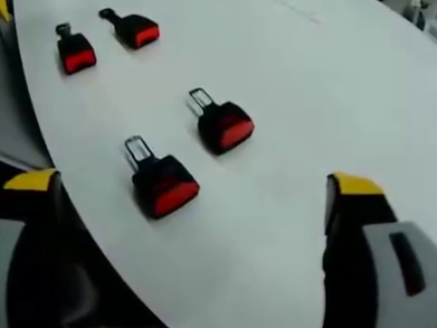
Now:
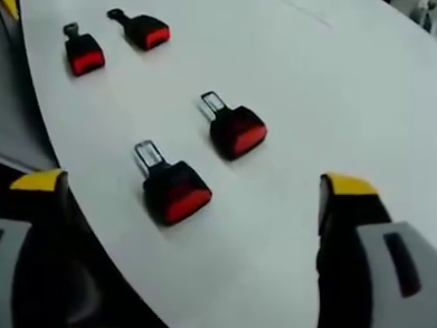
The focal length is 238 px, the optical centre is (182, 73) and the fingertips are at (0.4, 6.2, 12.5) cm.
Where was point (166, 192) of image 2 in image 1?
[154, 185]
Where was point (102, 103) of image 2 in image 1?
[93, 100]
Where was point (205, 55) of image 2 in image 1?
[194, 53]
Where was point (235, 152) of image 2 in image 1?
[222, 146]
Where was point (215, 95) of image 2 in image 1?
[203, 92]
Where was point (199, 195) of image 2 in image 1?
[186, 188]
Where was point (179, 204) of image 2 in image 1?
[166, 197]
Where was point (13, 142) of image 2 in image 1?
[9, 139]
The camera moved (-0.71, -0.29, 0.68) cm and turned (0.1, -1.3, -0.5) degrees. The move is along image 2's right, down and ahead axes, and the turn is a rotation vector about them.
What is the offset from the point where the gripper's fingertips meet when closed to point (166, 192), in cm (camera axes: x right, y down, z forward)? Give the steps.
In image 1: (154, 185)
Lens distortion: too large to triangulate
Depth by eye ≈ 18.1 cm
Right of the camera ≈ -1.3 cm
Down from the camera ≈ 10.0 cm
Offset = (right, down, depth) - fingertips = (-1.3, 10.0, 18.1) - (0.4, 6.2, 12.5) = (-1.7, 3.8, 5.6) cm
Between the fingers? no
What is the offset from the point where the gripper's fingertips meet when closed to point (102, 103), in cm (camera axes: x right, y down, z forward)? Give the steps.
In image 1: (93, 100)
Lens distortion: small
Corrected for the turn = (93, 100) rotated by (-0.1, 1.3, 0.5) degrees = (99, 99)
Disparity in y = 99 - 103 = -4 px, too small to triangulate
Depth by eye ≈ 28.3 cm
Right of the camera ≈ -10.0 cm
Down from the camera ≈ 3.8 cm
Offset = (right, down, depth) - fingertips = (-10.0, 3.8, 28.3) - (0.4, 6.2, 12.5) = (-10.4, -2.4, 15.8) cm
Between the fingers? no
